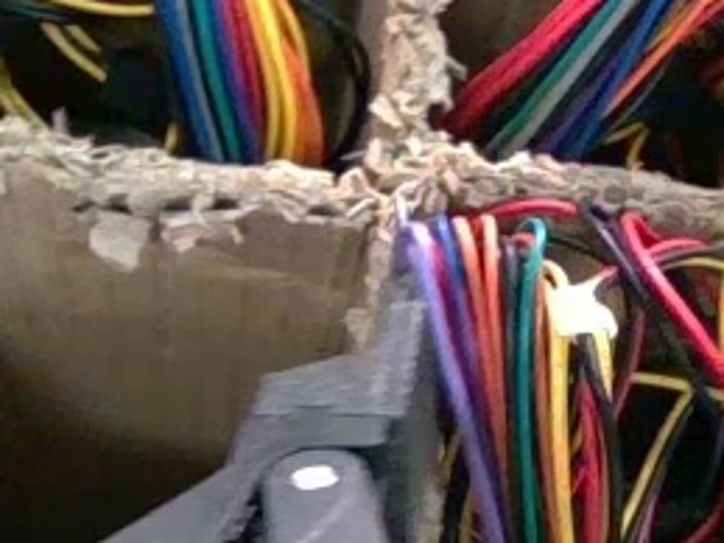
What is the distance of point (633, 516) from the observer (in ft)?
0.66

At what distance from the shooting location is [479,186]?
0.19 meters

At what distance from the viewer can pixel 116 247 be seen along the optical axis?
0.19 meters

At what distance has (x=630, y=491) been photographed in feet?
0.67

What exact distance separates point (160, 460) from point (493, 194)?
0.325 feet

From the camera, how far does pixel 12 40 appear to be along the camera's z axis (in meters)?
0.23

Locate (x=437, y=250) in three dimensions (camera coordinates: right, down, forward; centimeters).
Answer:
(1.1, -0.3, 17.5)

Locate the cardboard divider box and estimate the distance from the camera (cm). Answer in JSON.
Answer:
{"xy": [37, 216], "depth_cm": 18.8}

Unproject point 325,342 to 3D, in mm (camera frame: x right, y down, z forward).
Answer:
(-5, 12, 211)

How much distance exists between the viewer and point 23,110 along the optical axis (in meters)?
0.24

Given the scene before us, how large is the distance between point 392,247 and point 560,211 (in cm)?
2.6

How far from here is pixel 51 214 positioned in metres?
0.19

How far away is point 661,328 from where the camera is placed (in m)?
0.19

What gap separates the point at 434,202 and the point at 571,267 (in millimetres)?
23
